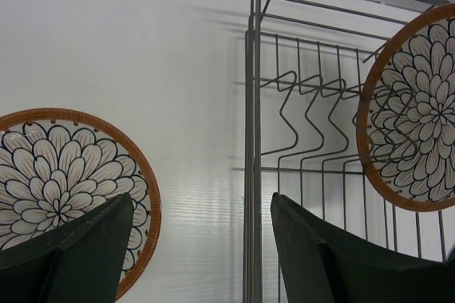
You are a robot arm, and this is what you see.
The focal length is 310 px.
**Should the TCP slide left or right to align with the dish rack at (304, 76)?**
right

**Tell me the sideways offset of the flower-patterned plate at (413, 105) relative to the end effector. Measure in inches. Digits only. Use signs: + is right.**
+8.6

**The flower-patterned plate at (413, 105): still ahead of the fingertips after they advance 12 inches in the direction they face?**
no

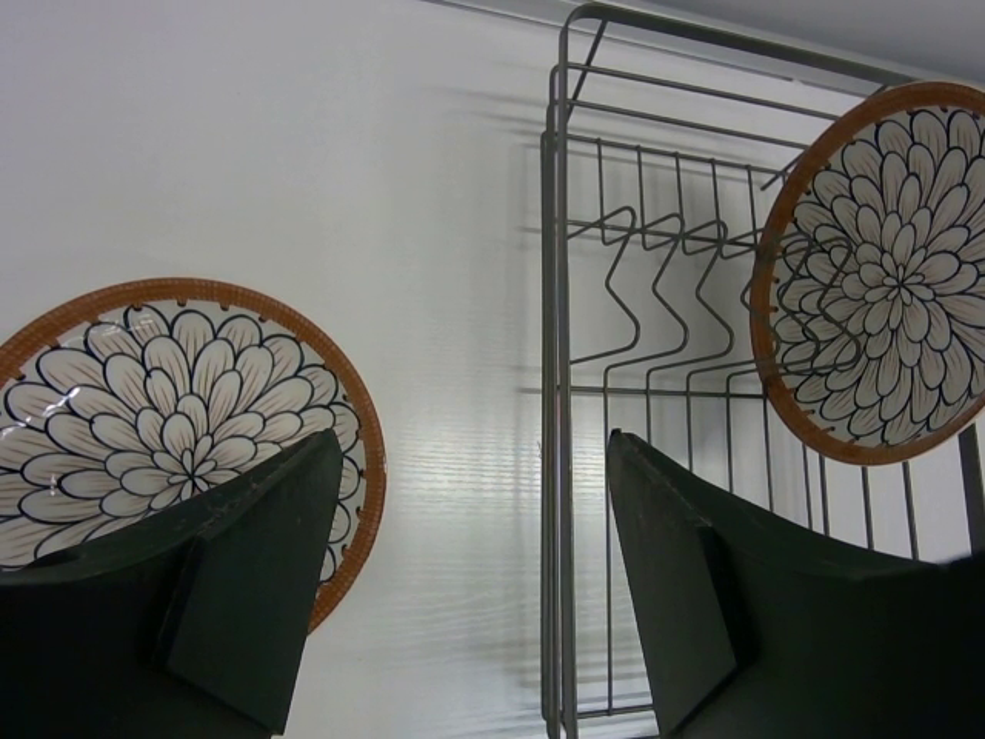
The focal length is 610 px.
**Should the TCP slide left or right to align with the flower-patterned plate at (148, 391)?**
left

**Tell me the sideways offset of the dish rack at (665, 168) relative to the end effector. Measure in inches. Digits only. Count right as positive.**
+5.3

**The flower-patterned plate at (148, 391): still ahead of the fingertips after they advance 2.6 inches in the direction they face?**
yes

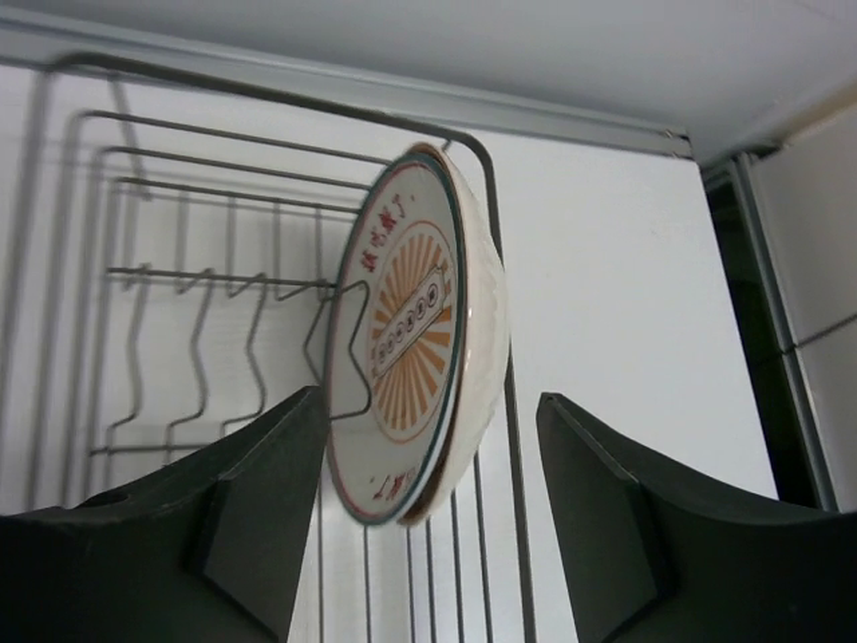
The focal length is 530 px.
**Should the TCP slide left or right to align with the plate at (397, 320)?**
left

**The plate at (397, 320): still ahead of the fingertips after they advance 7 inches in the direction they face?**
no

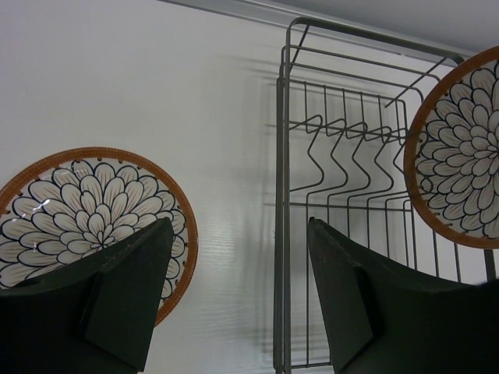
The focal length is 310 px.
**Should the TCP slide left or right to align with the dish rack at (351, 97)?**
right

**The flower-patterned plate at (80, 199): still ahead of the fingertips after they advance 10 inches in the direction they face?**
no

